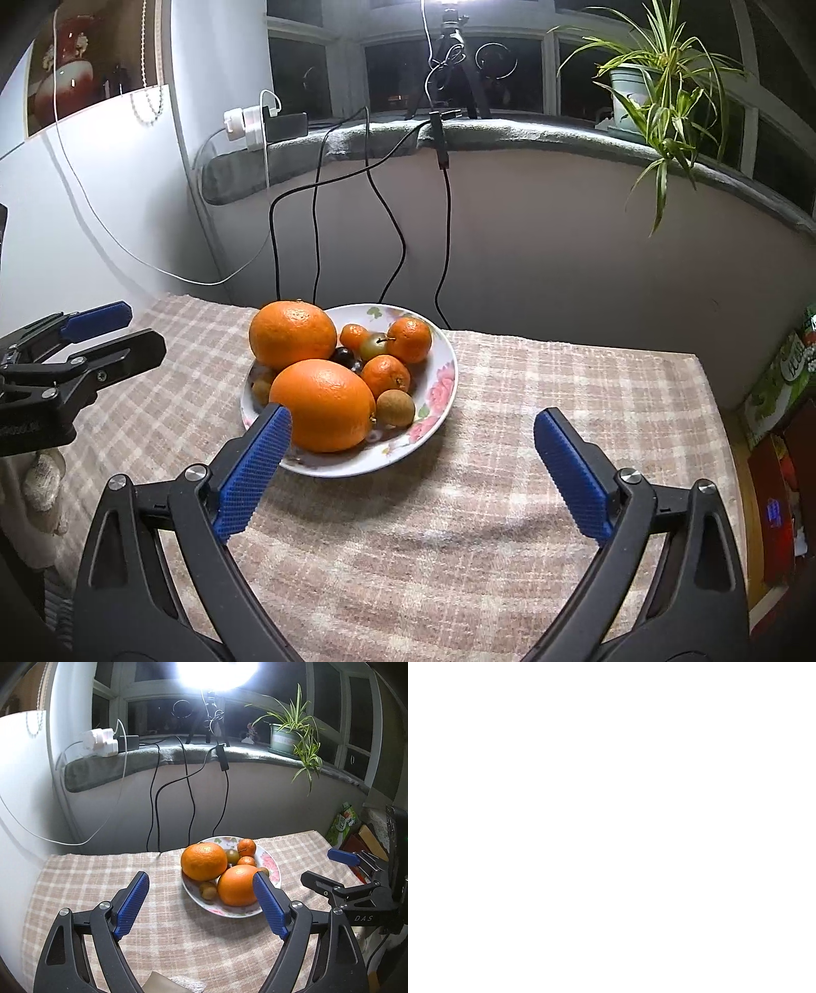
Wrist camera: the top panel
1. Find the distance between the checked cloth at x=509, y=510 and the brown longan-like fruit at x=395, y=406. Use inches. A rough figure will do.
approx. 4 in
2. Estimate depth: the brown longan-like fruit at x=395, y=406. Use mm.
approx. 205 mm
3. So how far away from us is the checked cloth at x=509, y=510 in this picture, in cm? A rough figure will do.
approx. 17 cm
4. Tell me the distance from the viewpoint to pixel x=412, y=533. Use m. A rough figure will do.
approx. 0.17 m
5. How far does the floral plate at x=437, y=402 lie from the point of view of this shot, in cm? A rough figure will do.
approx. 22 cm
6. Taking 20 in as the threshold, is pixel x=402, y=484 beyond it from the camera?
no
